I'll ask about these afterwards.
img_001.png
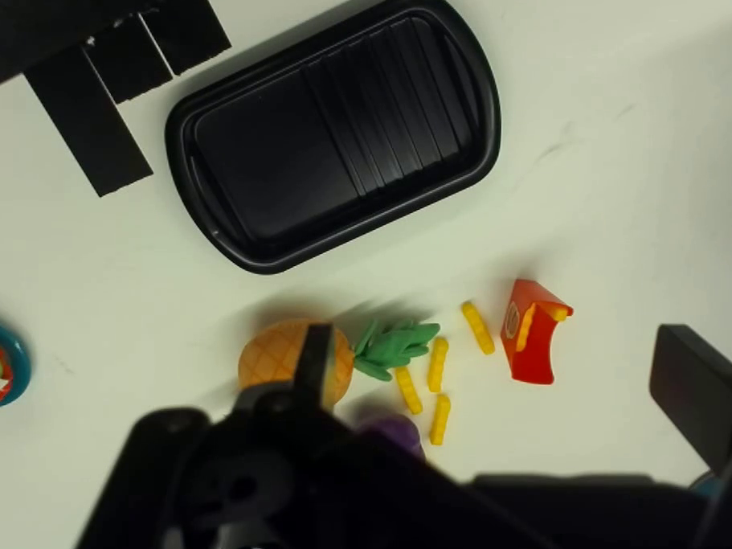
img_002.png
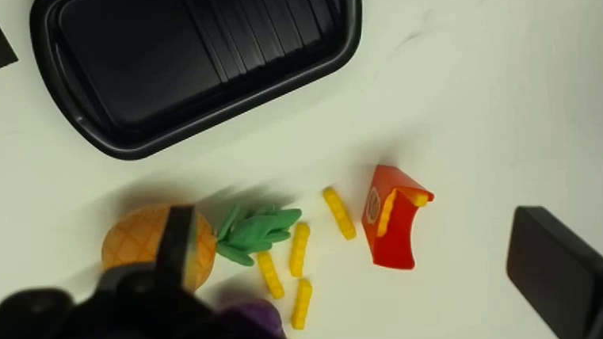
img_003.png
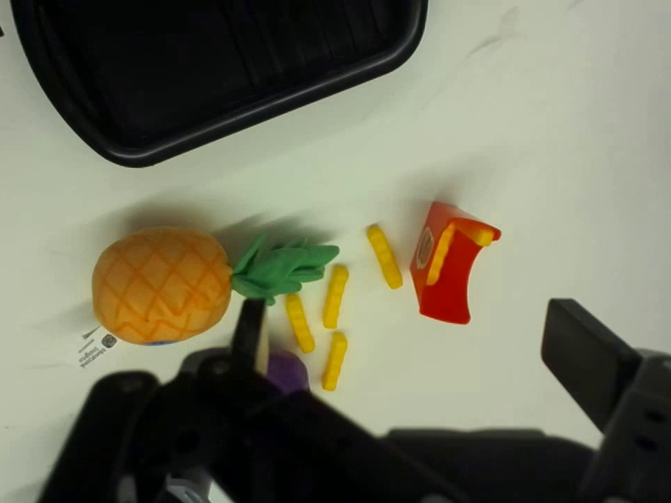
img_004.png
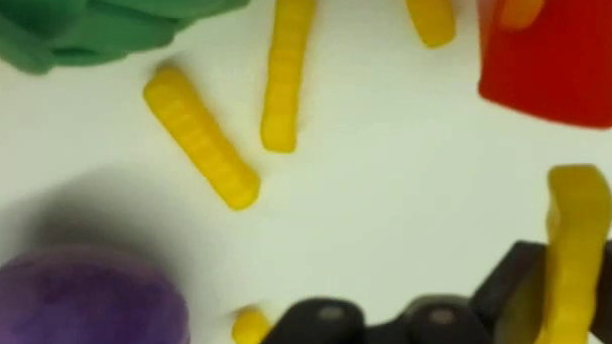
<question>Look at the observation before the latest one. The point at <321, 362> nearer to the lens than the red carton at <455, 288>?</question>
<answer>No.</answer>
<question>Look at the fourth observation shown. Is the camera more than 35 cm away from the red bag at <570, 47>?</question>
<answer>No.</answer>
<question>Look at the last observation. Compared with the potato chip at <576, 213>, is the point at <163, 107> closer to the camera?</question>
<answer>No.</answer>
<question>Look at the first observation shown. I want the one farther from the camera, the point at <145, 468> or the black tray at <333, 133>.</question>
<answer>That would be the black tray at <333, 133>.</answer>
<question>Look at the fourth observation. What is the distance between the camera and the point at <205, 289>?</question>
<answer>I'd say 29.2 cm.</answer>
